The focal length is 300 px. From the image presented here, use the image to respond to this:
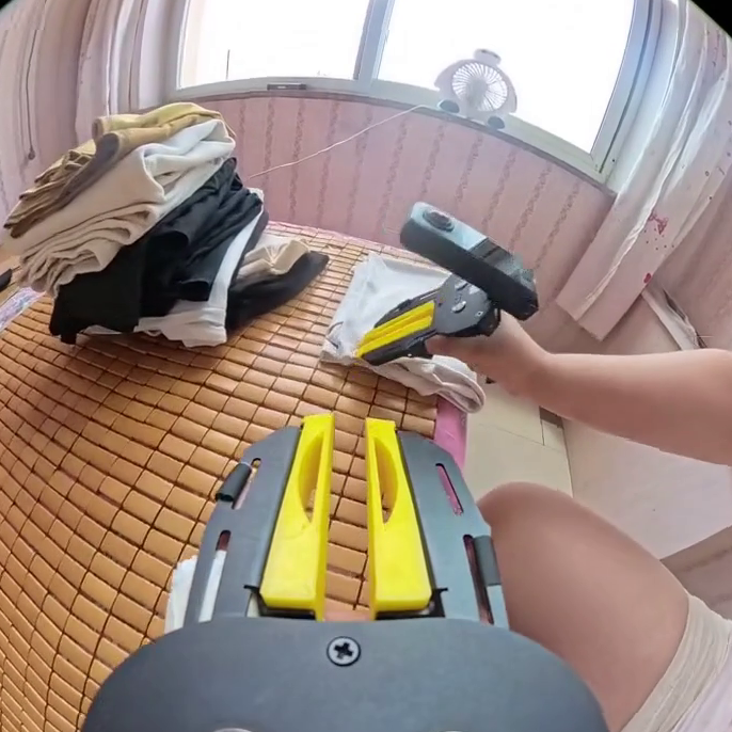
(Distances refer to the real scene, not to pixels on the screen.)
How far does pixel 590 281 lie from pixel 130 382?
1455mm

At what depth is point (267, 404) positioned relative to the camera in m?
0.383

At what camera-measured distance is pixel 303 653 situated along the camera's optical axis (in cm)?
3.7

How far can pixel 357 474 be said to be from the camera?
0.337 meters

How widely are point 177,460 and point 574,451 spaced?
56.40 inches

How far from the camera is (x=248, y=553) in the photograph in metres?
0.060

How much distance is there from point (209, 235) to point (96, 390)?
292 mm

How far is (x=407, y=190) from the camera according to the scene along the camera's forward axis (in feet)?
3.793

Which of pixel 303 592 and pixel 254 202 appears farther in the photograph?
pixel 254 202

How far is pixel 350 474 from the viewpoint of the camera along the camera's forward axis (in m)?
0.334

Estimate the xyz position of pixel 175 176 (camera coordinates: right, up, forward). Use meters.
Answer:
(-0.236, 0.254, 0.303)

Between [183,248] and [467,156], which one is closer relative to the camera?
[183,248]

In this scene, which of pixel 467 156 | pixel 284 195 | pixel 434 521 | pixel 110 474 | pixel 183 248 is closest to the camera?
pixel 434 521

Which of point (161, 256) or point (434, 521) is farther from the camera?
point (161, 256)

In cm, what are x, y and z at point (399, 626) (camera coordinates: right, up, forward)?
(0.7, -4.9, 4.3)

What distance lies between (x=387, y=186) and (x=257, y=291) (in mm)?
989

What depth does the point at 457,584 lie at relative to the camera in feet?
0.185

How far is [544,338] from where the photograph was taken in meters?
1.362

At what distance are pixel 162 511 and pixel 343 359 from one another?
30.9 centimetres

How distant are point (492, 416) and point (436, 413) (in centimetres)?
97.3

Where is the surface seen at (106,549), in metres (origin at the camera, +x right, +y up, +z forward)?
(-0.285, -0.185, 0.208)

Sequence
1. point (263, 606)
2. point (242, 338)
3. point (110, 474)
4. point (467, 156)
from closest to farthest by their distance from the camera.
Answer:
point (263, 606) → point (110, 474) → point (242, 338) → point (467, 156)

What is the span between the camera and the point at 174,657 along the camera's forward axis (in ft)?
0.100
